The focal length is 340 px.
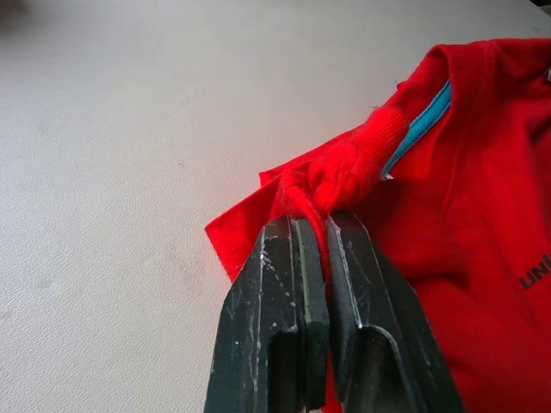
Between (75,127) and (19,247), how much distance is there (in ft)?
0.197

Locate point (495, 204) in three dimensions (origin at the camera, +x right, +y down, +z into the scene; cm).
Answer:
(9.9, 0.0, 15.2)

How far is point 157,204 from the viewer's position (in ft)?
0.486

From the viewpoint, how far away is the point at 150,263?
0.134 m

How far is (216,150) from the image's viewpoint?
173 mm

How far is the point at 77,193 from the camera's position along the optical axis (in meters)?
0.141

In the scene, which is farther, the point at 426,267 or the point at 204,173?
the point at 204,173

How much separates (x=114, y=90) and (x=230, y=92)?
6.2cm

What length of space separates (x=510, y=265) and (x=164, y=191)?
15.2cm

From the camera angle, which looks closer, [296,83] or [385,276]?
[385,276]

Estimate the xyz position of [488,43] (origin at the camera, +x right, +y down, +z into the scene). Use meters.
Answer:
(0.093, -0.071, 0.147)

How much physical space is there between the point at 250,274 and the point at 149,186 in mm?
102

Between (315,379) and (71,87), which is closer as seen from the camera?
(315,379)

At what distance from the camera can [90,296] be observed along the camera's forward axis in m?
0.123

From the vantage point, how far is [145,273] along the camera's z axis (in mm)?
132

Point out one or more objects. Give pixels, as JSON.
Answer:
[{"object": "blue neck label", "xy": [422, 129]}]

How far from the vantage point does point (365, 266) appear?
0.219 feet

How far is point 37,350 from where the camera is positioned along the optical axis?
11.1 cm
